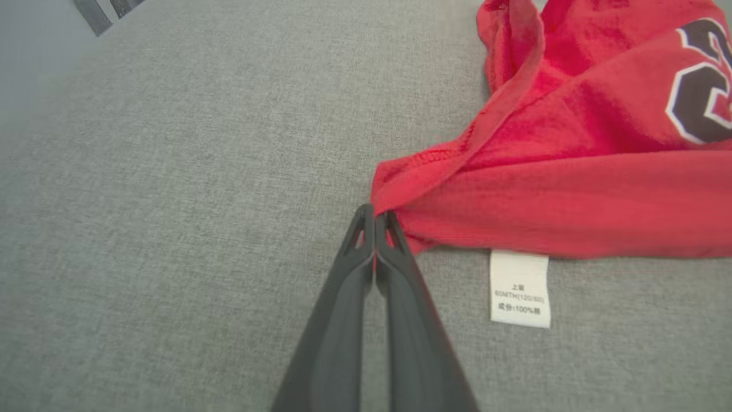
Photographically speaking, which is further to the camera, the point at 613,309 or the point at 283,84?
the point at 283,84

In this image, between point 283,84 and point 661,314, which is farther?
point 283,84

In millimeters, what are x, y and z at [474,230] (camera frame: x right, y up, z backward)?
(50, -15, -125)

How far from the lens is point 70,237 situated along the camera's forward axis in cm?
12.2

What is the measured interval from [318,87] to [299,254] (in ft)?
0.355

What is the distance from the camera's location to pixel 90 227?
124mm

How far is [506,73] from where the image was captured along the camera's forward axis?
180 millimetres

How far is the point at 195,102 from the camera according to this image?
0.167 metres

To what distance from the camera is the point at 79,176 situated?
13.8 centimetres

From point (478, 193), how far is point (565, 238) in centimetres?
4.8

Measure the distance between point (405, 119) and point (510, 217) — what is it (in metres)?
0.081

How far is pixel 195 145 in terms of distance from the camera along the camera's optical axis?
150 mm

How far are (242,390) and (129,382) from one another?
4.2cm

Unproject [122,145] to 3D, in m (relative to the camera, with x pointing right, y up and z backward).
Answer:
(-0.133, 0.029, -0.149)

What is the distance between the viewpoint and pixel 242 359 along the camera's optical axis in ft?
0.346

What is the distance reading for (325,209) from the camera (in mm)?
135

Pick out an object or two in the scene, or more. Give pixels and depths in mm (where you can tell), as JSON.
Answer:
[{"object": "white care label", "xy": [518, 287], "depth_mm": 122}, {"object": "garment", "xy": [561, 171]}]
